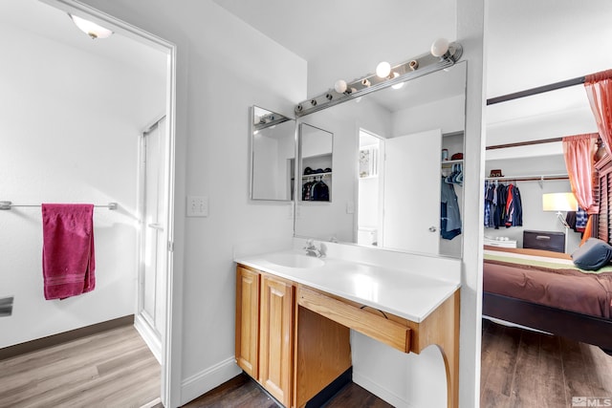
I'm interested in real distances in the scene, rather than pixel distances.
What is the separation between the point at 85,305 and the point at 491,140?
570 centimetres

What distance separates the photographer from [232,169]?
5.47ft

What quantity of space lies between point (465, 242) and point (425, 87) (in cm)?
89

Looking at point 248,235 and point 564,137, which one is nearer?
point 248,235

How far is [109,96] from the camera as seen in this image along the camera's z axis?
2.18 meters

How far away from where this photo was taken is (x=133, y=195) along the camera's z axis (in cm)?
234

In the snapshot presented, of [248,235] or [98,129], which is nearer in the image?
[248,235]

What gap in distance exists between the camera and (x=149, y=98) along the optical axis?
234 cm

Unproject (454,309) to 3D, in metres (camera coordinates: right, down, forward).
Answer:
(0.71, 0.50, 1.13)

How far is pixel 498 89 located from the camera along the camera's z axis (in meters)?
2.57

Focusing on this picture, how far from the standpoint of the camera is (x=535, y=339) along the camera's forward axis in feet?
7.43

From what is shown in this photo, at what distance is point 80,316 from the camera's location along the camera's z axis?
2.04m

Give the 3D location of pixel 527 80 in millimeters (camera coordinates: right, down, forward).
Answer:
(2200, -1226, 2350)

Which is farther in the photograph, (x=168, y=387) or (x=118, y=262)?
(x=118, y=262)

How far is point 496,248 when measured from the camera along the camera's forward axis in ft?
11.0

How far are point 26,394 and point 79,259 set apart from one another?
2.93 feet

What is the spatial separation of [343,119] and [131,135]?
6.75 feet

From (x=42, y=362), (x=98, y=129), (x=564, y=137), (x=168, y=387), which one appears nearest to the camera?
(x=168, y=387)

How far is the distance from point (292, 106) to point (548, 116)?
3725mm

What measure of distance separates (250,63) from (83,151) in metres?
1.67

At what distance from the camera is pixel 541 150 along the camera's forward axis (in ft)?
12.3

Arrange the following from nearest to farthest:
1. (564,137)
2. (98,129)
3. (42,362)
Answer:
(42,362) < (98,129) < (564,137)

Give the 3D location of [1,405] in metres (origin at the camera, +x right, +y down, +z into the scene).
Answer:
(-1.75, 1.16, 1.36)
